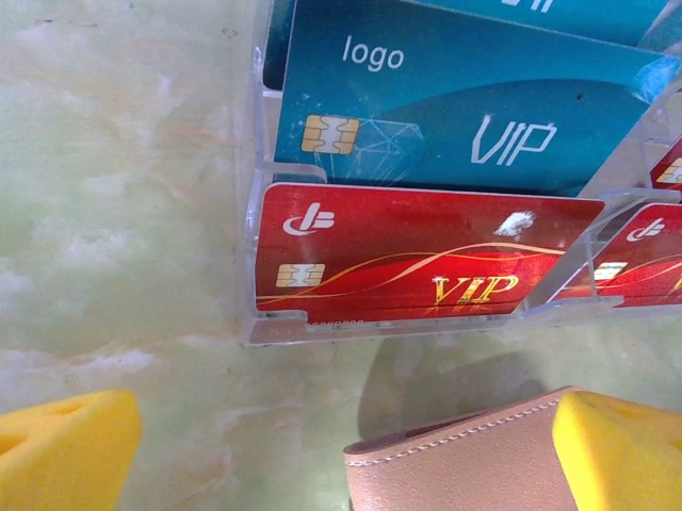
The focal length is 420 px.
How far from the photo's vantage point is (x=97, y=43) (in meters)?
0.124

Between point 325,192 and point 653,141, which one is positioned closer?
point 325,192

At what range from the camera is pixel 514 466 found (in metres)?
0.114

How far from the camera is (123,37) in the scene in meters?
0.127

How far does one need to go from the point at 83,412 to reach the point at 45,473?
0.044 ft

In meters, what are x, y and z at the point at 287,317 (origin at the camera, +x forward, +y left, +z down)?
(0.118, 0.015, 0.018)

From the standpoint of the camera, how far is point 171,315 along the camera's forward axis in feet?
0.374

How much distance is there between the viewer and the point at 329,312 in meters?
0.113

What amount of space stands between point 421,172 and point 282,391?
7.1 centimetres

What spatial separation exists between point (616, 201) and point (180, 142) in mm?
121

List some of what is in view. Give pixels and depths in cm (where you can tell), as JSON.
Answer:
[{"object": "credit cards", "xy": [416, 250], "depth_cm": 10.2}, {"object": "clear rack", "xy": [256, 319]}]

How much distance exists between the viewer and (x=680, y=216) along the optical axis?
0.380 ft

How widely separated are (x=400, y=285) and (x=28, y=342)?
9.5cm

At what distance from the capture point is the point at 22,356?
0.102 meters

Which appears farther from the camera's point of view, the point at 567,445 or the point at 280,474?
the point at 280,474

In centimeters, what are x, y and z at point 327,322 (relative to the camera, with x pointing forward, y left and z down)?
(11.7, 0.4, 1.9)

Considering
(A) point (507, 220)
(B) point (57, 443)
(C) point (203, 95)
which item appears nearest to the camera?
(B) point (57, 443)

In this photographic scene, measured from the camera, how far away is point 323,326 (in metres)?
0.119
